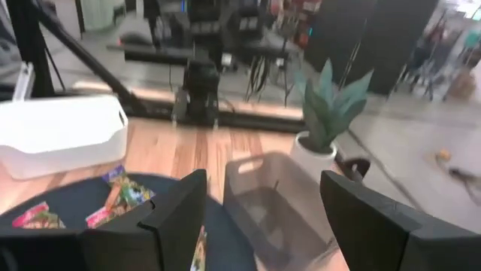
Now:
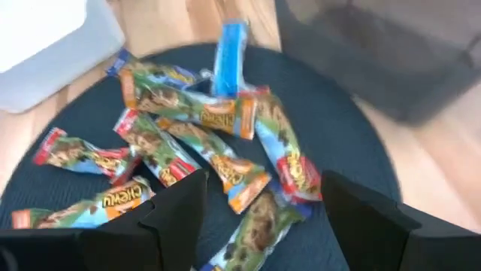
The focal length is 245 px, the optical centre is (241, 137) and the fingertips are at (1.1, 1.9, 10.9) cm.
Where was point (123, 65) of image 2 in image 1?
[115, 176]
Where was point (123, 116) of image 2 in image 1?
[98, 211]
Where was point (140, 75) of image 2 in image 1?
[124, 188]
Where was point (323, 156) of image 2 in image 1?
out of view
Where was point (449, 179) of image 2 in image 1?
out of view
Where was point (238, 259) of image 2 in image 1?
out of view
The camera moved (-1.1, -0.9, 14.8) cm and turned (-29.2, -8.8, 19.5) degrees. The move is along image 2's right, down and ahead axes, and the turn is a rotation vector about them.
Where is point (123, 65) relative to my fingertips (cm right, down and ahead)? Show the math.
Same point in image 1: (115, 176)
Lens distortion: small
Corrected for the turn = (115, 176) rotated by (29.2, 8.8, -19.5) degrees = (156, 84)
Disparity in x = 156 - 123 = 33 px
Pixels from centre = 156 - 241 = -85 px
Depth = (focal length * move right - pixels from centre * move ahead) / disparity = (245 * (-1.1) - (-85) * 14.8) / 33 = (-269.5 - (-1258)) / 33 = 988.5 / 33 = 30.0 cm
Right of the camera = (x - centre x) * depth / focal length = (123 - 241) * 30.0 / 245 = -14.4 cm
Down from the camera = (y - centre y) * depth / focal length = (65 - 137) * 30.0 / 245 = -8.8 cm
Offset = (right, down, depth) - fingertips = (-14.4, -8.8, 30.0) - (1.1, 1.9, 10.9) = (-15.5, -10.7, 19.1) cm
Would closing now pinch that exact spot? no
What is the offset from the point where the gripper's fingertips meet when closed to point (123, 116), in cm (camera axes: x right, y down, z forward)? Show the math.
Same point in image 1: (98, 211)
Lens distortion: small
Corrected for the turn = (98, 211) rotated by (29.2, 8.8, -19.5) degrees = (159, 117)
Disparity in x = 159 - 123 = 36 px
Pixels from centre = 159 - 241 = -82 px
Depth = (focal length * move right - pixels from centre * move ahead) / disparity = (245 * (-1.1) - (-82) * 14.8) / 36 = (-269.5 - (-1213.6)) / 36 = 944.1 / 36 = 26.2 cm
Right of the camera = (x - centre x) * depth / focal length = (123 - 241) * 26.2 / 245 = -12.6 cm
Down from the camera = (y - centre y) * depth / focal length = (116 - 137) * 26.2 / 245 = -2.2 cm
Offset = (right, down, depth) - fingertips = (-12.6, -2.2, 26.2) - (1.1, 1.9, 10.9) = (-13.7, -4.1, 15.3) cm
Would closing now pinch that exact spot? no
